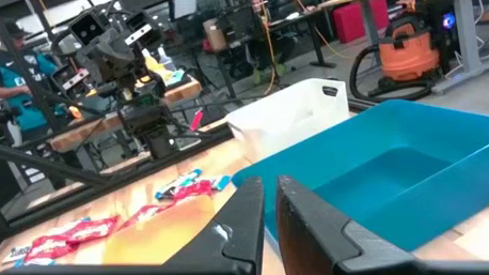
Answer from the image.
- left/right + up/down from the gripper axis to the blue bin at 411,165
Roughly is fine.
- right by 0.19 m, down by 0.13 m
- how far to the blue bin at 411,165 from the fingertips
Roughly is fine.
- roughly 0.36 m
